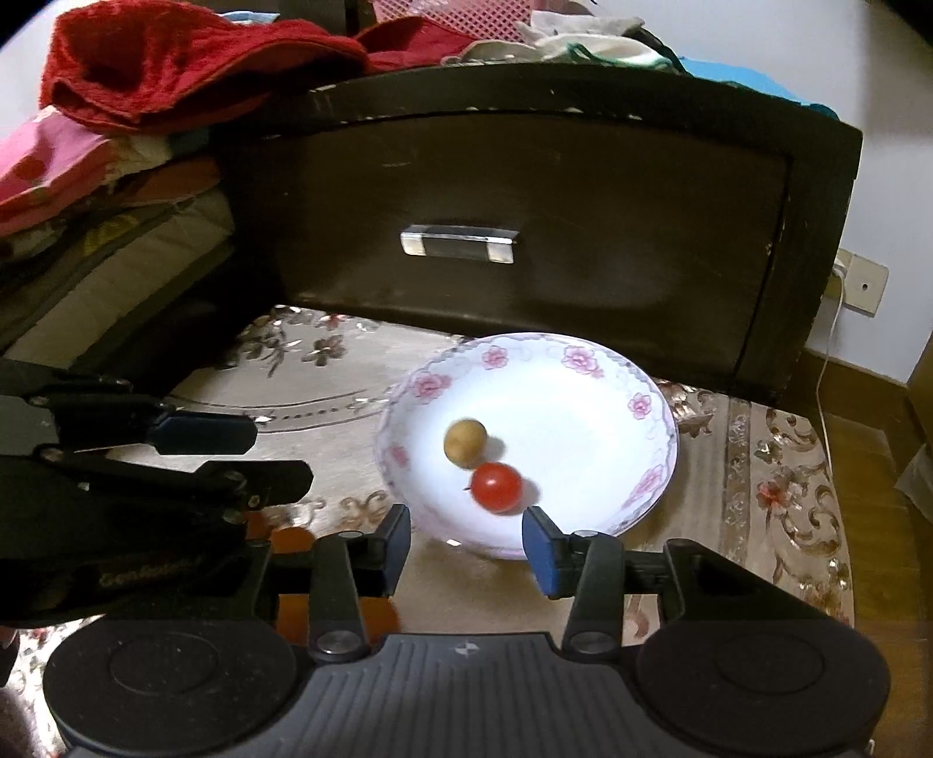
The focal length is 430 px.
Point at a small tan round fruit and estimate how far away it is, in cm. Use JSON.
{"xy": [465, 442], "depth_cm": 25.4}
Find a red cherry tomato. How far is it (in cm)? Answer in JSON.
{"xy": [496, 487], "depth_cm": 22.6}
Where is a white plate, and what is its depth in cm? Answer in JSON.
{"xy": [589, 356], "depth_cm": 29.5}
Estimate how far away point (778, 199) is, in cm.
19.1
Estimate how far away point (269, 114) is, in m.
0.28
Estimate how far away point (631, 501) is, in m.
0.21
